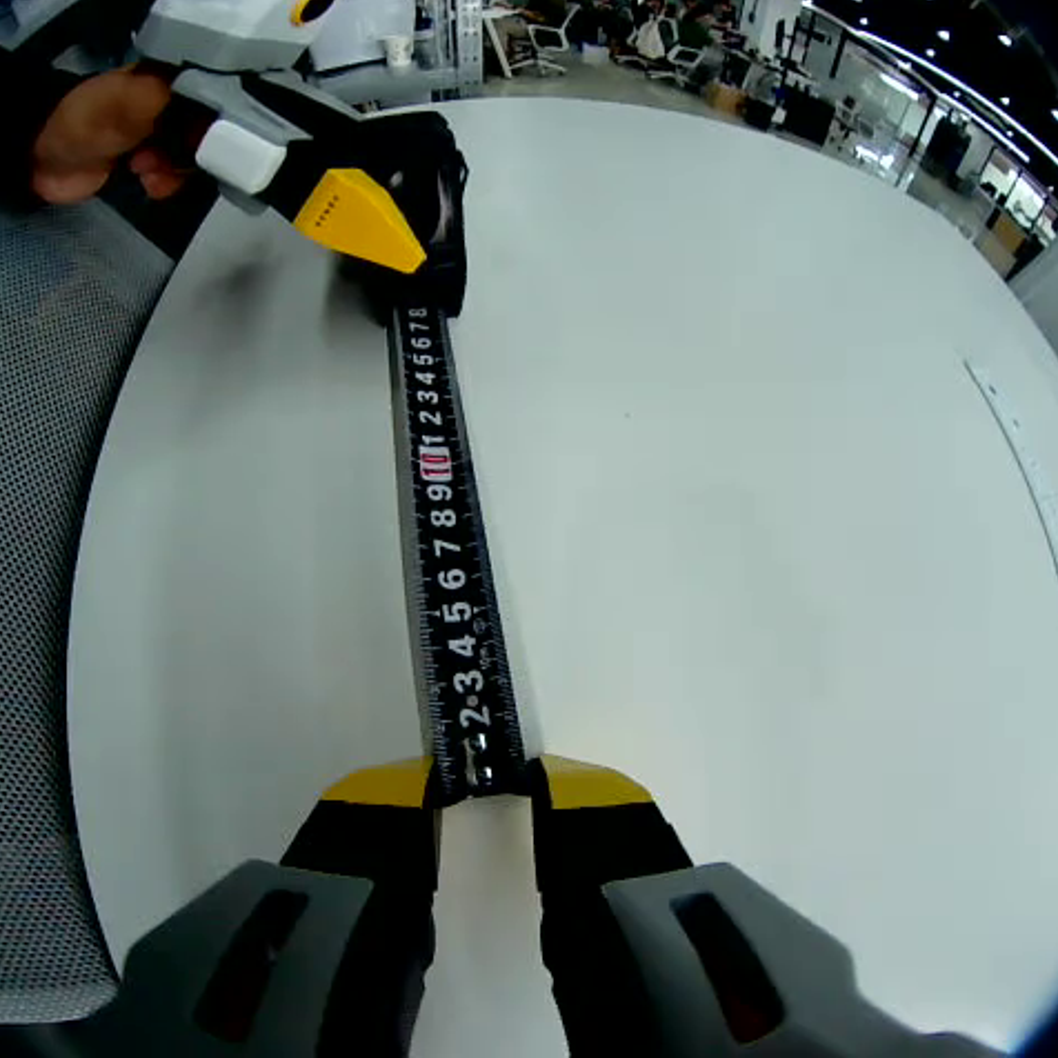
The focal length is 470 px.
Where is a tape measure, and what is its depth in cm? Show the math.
Position in the image: (458, 641)
Edges: (406, 557), (485, 544)
Size in the image = sqrt((485 - 406)^2 + (557 - 544)^2) = 80 px
Physical size: about 2.2 cm
Depth = focal length * physical size / size in the image = 470 * 2.2 / 80 = 12.9 cm
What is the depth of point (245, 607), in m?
0.147
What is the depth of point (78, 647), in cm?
14.1
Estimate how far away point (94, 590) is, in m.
0.151
